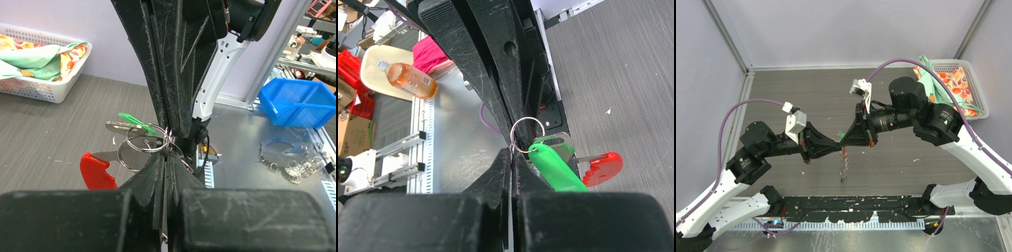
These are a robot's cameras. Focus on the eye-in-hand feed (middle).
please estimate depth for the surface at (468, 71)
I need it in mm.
Looks like 151 mm.
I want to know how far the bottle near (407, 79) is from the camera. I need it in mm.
The camera is 770 mm from the bottle near (407, 79).
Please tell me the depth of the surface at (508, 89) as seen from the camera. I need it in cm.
Approximately 14.9 cm.
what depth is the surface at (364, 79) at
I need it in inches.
Approximately 51.4 in.
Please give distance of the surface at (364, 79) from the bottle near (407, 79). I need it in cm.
roughly 72.0 cm
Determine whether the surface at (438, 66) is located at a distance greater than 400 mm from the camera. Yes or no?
Yes.
